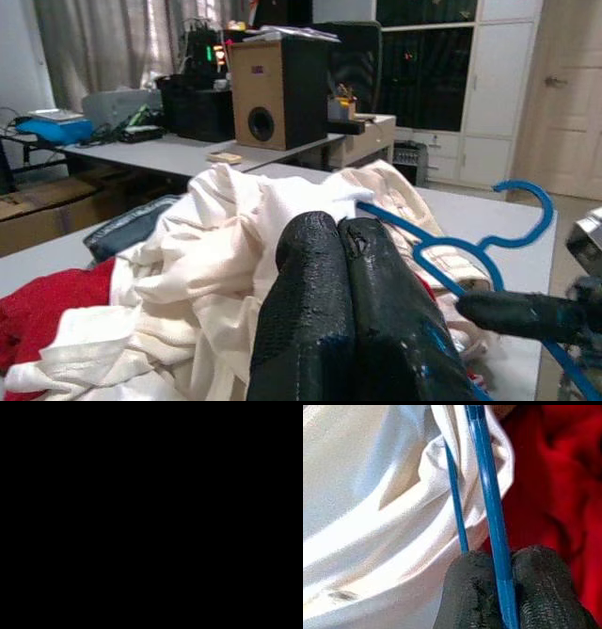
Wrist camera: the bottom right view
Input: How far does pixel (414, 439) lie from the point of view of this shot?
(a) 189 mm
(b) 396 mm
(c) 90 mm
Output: (a) 189 mm
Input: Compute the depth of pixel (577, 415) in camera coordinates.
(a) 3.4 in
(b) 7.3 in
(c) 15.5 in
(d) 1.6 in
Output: (b) 7.3 in
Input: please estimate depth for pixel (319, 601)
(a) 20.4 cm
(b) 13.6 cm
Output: (a) 20.4 cm
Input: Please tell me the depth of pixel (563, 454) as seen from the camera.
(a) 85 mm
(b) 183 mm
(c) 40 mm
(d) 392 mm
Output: (b) 183 mm
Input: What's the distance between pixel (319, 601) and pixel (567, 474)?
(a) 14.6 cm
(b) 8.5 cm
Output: (a) 14.6 cm
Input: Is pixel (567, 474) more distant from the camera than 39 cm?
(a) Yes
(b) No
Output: (b) No
